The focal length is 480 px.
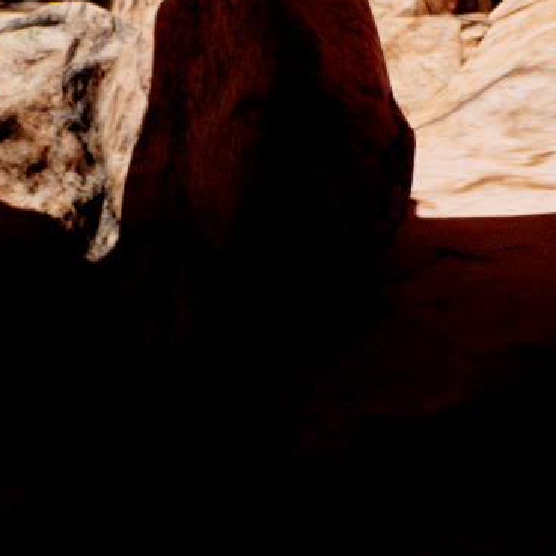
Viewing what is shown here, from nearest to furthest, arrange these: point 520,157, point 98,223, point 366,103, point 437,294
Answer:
point 366,103 < point 437,294 < point 98,223 < point 520,157

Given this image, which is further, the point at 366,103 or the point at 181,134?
the point at 181,134

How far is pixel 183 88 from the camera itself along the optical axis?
4.84 meters

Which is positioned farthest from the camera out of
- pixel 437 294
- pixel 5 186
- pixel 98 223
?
pixel 98 223

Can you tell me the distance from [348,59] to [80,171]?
387cm

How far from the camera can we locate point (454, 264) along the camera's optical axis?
5.23m

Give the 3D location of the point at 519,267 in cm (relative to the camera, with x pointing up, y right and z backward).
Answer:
(14, 226, -495)

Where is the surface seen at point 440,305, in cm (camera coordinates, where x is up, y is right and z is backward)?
(-21, 144, -465)

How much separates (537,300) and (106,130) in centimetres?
527

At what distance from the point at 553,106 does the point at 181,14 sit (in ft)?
25.0

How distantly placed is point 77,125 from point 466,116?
7.18m

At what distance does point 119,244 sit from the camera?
5.63 m

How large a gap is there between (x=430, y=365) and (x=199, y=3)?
4056mm

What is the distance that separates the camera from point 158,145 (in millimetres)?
5018

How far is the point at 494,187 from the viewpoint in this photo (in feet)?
22.1

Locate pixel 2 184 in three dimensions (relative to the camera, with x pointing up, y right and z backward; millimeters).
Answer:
(1100, -3208, -5161)

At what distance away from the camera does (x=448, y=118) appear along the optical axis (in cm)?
1000

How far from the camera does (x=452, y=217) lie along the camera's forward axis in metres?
6.19

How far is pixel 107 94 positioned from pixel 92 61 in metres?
0.73

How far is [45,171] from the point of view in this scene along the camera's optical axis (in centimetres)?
565

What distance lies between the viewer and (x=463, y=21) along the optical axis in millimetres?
13392

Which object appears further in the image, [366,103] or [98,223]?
[98,223]
